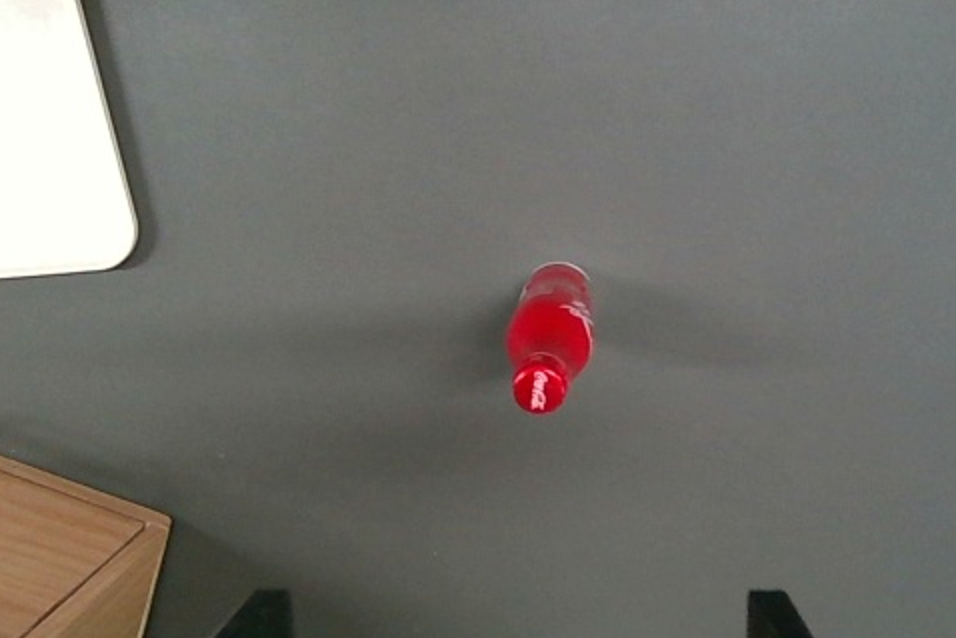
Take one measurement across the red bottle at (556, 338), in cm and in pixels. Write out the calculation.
Real span ≈ 4.8 cm
Edge pixels: (509, 338), (591, 338)
Apparent span = 591 − 509 = 82 px
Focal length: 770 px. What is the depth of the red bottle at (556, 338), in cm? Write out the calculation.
Depth = focal length × real span / apparent span = 770 × 4.8 / 82 = 45.1 cm
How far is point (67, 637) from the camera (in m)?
0.517
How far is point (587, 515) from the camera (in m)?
0.624
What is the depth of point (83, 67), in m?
0.531
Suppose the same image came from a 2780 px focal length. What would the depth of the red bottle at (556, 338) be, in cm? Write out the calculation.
Depth = focal length × real span / apparent span = 2780 × 4.8 / 82 = 162.7 cm
